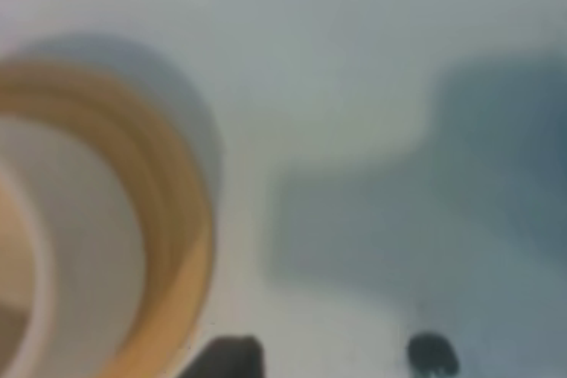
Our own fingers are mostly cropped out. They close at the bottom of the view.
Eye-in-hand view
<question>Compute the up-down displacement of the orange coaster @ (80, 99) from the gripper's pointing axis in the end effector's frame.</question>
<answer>Up by 0.5 inches</answer>
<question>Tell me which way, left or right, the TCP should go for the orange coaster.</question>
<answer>Left</answer>
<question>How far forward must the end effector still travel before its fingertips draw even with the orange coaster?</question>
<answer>2.6 inches</answer>
